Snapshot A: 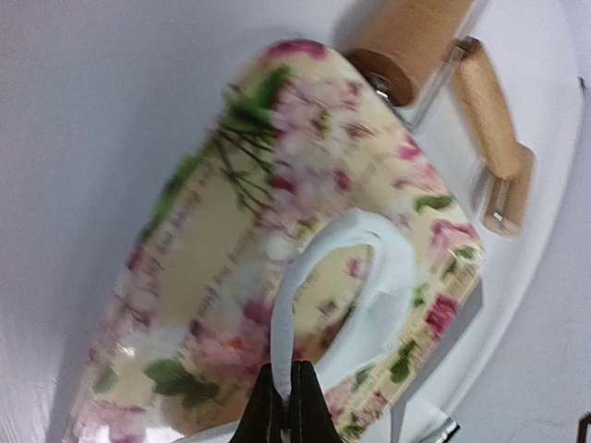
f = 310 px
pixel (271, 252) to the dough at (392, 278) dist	7.2cm.
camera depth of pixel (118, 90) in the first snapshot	7.1cm.
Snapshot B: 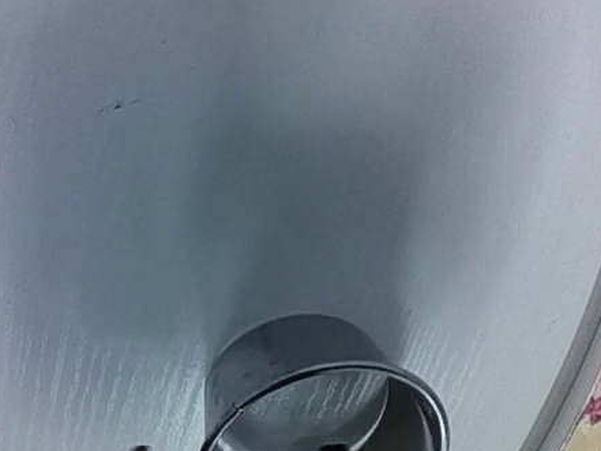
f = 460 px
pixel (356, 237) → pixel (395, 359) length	3.9cm.
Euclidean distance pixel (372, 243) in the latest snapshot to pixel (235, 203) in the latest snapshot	3.8cm.
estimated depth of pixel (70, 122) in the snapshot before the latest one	6.7cm.
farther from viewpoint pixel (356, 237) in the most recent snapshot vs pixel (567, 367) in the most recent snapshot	Pixel (567, 367) in the most recent snapshot.
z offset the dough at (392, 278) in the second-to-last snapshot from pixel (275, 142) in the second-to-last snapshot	5.1cm.
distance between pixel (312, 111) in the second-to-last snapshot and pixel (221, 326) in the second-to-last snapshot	8.3cm.
